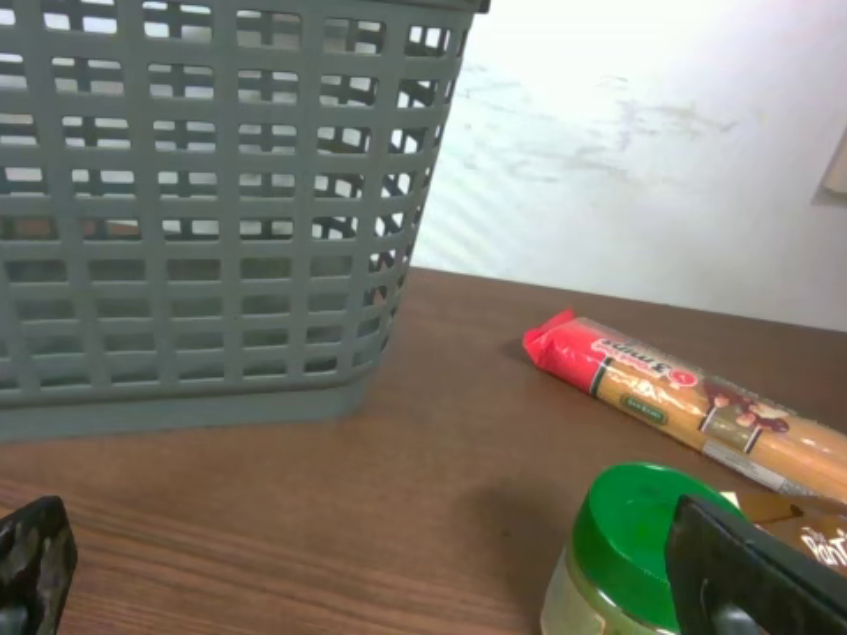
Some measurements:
State the lateral offset of the green-lidded jar with respect to the gripper tips.
Right 8.8 cm.
How far does the hand need to go straight ahead to be even with the green-lidded jar?
About 7.9 cm.
